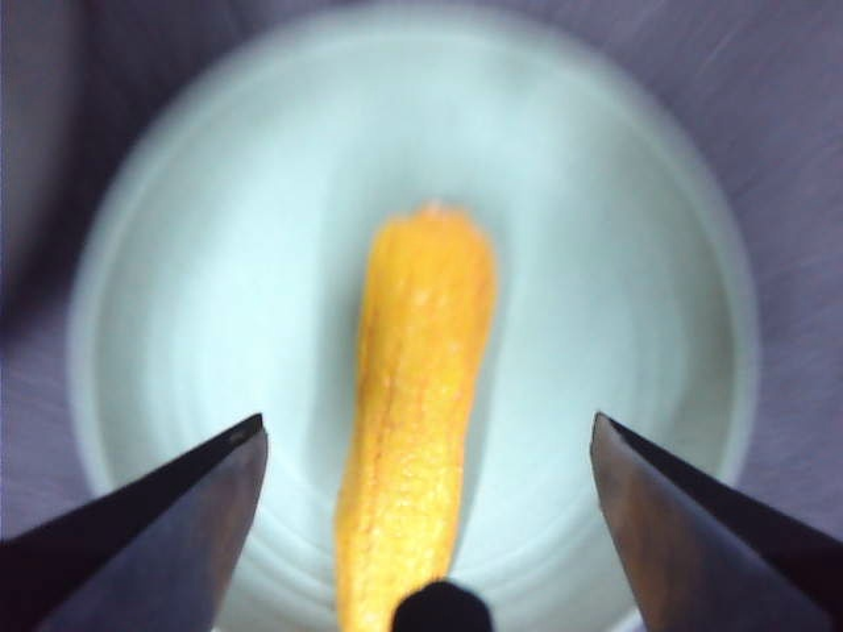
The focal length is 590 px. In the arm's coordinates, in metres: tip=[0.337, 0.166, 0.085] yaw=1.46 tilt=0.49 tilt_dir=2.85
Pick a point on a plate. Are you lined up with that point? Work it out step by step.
Plate: at (358, 115)
Where the gripper would land: (419, 420)
Gap right in the picture ≈ -0.020 m
Gap up in the picture ≈ 0.094 m
Picture right, in the arm's axes = (cos(yaw), sin(yaw)) = (cos(1.46), sin(1.46)) = (0.111, 0.994)
Picture up, in the arm's axes = (-sin(yaw), cos(yaw)) = (-0.994, 0.111)
Move = gap right × picture right + gap up × picture up = -0.020 × (0.111, 0.994) + 0.094 × (-0.994, 0.111) = (-0.096, -0.009) m
New position = tip + move = (0.337, 0.166) + (-0.096, -0.009) = (0.241, 0.157) m
Distance to move = √((-0.096)² + (-0.009)²) = 0.096 m
Lined up (within 0.02 m)? 0.096 ≥ 0.02, so no
